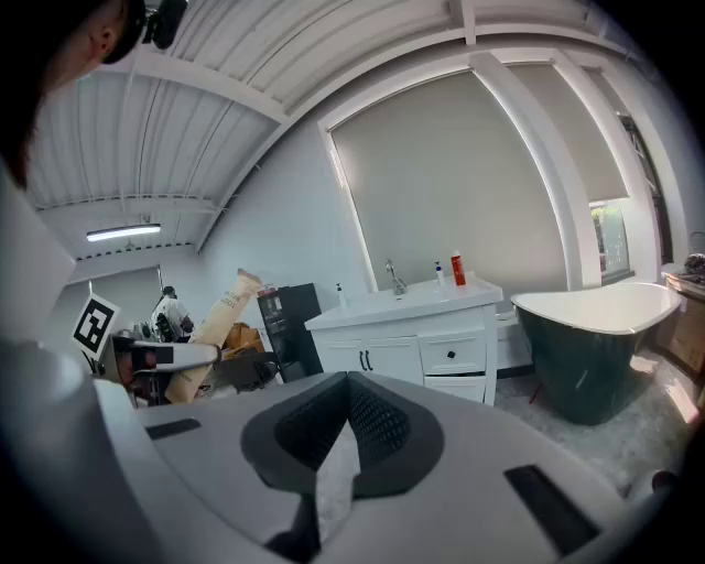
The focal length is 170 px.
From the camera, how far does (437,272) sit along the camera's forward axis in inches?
39.10

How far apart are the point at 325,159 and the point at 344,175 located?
23.3 centimetres

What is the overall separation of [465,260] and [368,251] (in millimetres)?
779

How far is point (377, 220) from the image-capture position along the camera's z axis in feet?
4.41

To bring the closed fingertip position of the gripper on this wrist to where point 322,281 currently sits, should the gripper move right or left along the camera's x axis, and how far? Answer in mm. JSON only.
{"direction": "left", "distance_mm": 268}

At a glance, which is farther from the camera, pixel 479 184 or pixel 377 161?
pixel 377 161

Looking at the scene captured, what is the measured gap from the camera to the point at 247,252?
200.7 cm

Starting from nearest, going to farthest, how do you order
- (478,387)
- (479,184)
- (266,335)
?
1. (478,387)
2. (479,184)
3. (266,335)

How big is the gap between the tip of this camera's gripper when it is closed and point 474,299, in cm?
68.7

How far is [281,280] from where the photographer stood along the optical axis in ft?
5.73

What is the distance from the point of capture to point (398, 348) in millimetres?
764

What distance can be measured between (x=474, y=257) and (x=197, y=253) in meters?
4.68

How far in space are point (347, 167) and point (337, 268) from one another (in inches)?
37.75

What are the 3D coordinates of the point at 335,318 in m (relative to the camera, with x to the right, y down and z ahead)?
(-0.093, 0.185, 0.898)

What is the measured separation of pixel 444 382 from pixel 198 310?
4212 mm

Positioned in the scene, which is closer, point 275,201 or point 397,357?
point 397,357

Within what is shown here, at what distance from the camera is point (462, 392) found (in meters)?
0.62

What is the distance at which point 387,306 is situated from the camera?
826 mm

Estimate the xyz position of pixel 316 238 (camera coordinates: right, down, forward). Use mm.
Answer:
(-323, -423, 1459)

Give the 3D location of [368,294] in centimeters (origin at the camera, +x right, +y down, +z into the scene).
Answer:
(12.8, 7.7, 132.1)

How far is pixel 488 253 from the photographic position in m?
1.01

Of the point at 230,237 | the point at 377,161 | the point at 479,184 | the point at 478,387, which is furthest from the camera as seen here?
the point at 230,237

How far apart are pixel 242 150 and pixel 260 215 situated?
2.935 feet

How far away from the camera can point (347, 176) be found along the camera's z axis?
54.66 inches

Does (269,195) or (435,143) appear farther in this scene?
(269,195)

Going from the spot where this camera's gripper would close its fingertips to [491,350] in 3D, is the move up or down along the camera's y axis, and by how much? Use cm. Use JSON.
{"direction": "down", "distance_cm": 22.7}

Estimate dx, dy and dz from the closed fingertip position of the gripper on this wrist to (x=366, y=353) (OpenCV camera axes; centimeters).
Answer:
(8.1, 31.0, 74.4)
